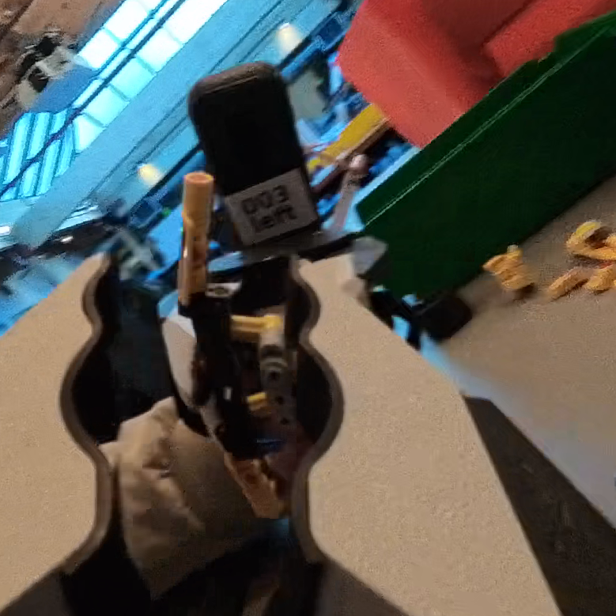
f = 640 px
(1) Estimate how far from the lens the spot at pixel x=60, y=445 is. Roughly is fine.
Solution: 0.08 m
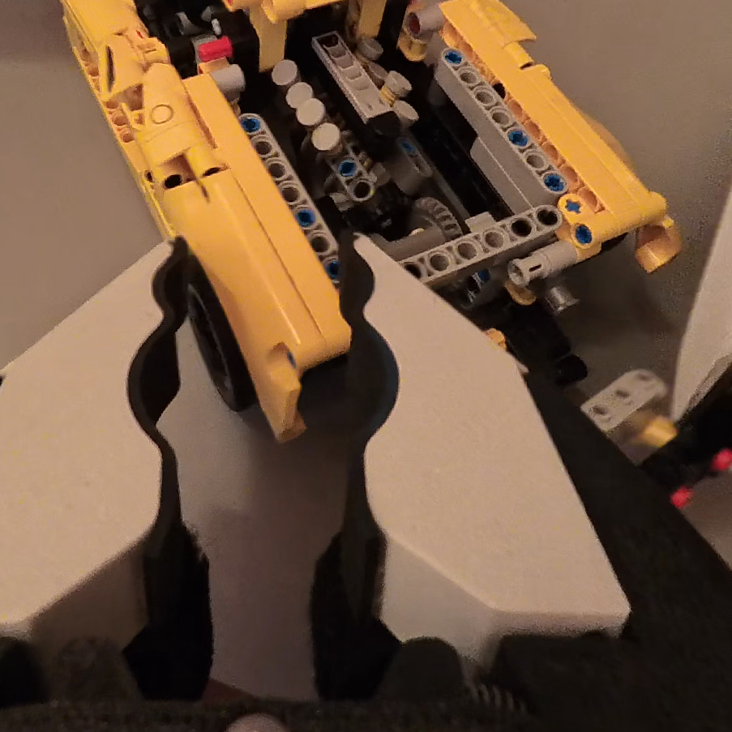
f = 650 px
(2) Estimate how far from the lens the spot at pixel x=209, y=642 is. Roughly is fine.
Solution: 0.17 m
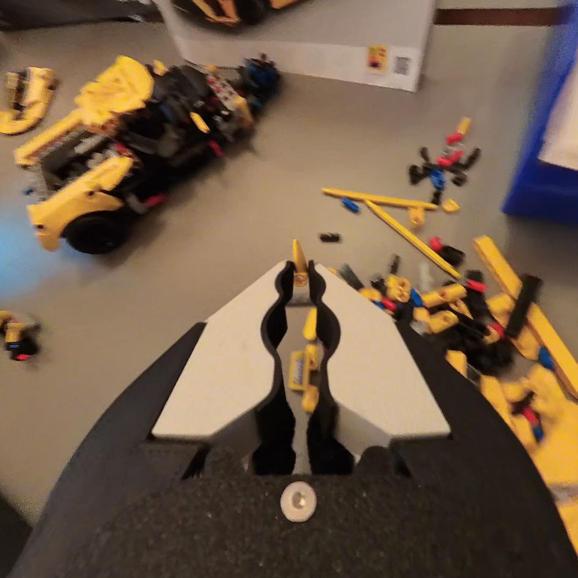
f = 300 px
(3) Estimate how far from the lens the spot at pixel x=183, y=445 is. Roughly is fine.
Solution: 0.06 m
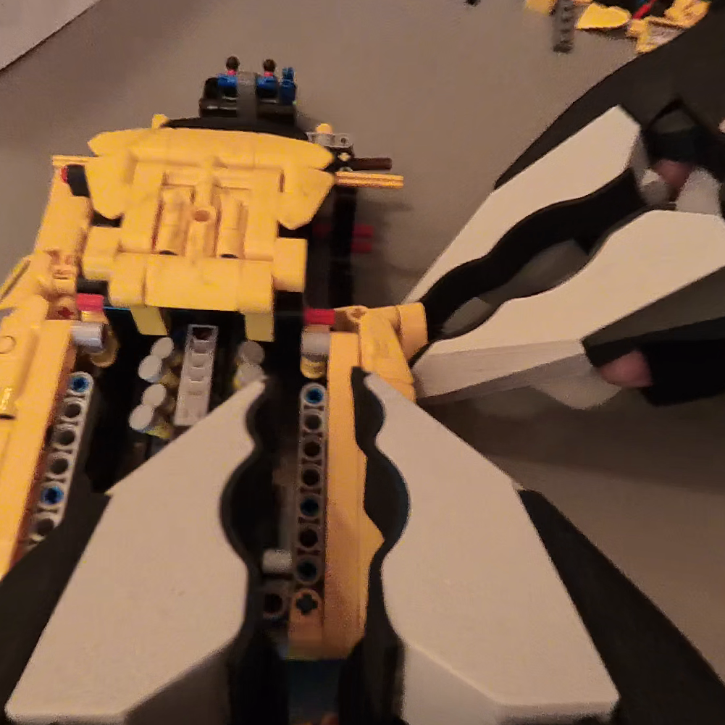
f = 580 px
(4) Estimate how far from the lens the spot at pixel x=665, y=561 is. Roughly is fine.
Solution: 0.20 m
